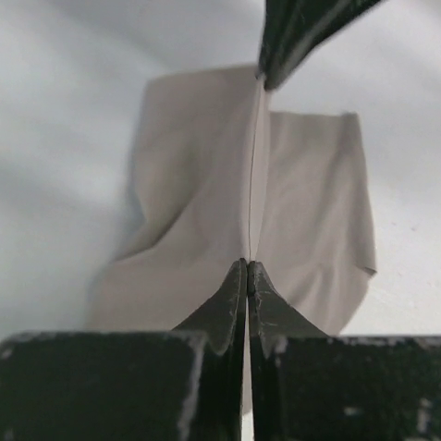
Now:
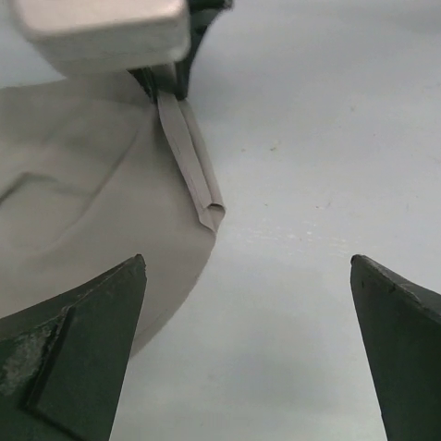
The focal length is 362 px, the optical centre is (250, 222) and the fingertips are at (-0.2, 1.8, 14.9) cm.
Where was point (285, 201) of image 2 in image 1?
[412, 274]
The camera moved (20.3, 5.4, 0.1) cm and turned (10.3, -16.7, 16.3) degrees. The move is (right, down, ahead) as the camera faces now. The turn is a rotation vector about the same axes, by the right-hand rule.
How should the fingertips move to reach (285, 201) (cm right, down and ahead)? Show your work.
Match in image 1: (412, 274)
Lens distortion: small
Without the rotation = (412, 274) rotated by (-10.3, 16.7, -16.3) degrees = (593, 283)
Parallax in x = 593 - 285 = 308 px
Pixels from centre = 593 - 250 = 343 px
Depth = (focal length * move right - pixels from centre * move ahead) / parallax = (362 * 20.3 - 343 * 0.1) / 308 = (7348.6 - 34.3) / 308 = 7314.3 / 308 = 23.7 cm
Right of the camera = (x - centre x) * depth / focal length = (285 - 250) * 23.7 / 362 = 2.3 cm
Down from the camera = (y - centre y) * depth / focal length = (201 - 222) * 23.7 / 362 = -1.4 cm
Offset = (right, down, depth) - fingertips = (2.3, -1.4, 23.7) - (-0.2, 1.8, 14.9) = (2.5, -3.2, 8.8) cm
Between the fingers? no
